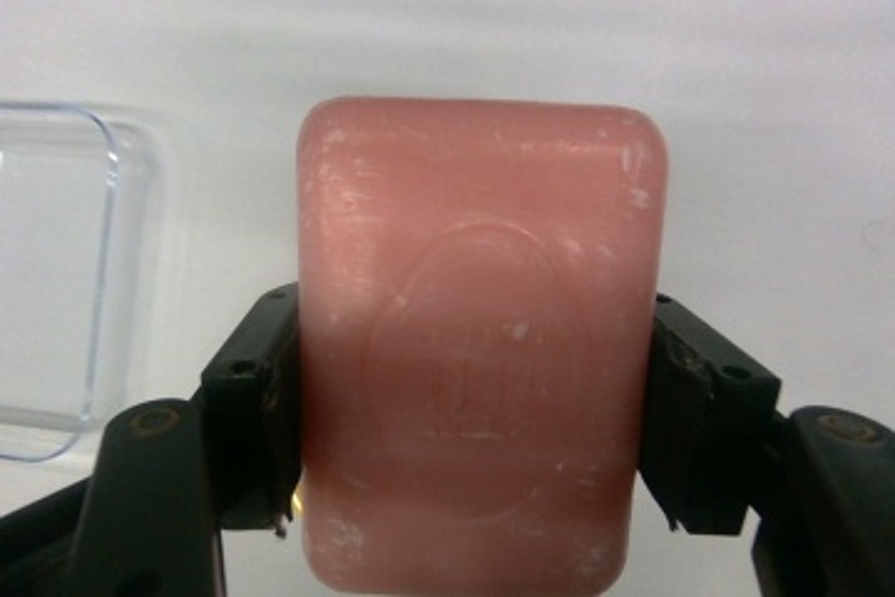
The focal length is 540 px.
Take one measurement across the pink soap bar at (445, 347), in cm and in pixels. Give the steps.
True size ≈ 4.7 cm
Opposite edges: (302, 347), (647, 347)
Apparent size = 647 − 302 = 345 px
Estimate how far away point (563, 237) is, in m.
0.07
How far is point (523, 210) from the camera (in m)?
0.07
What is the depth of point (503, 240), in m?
0.07
